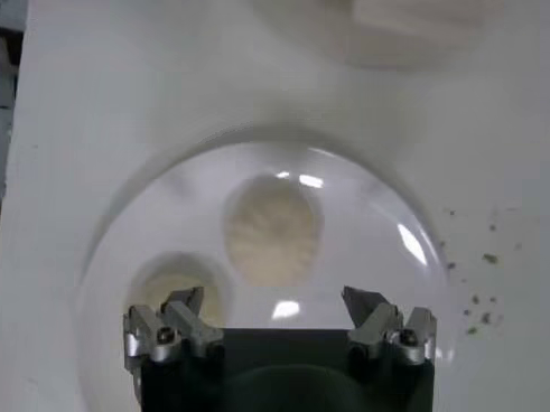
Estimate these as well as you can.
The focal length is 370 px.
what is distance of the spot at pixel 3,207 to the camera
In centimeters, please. 30.1 centimeters
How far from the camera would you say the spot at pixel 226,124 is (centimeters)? 33.3 centimeters
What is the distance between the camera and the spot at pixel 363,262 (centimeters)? 33.5 centimeters
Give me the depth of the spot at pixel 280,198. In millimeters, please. 323 millimeters
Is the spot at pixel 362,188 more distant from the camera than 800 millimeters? no
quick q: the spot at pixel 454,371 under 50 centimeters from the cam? yes
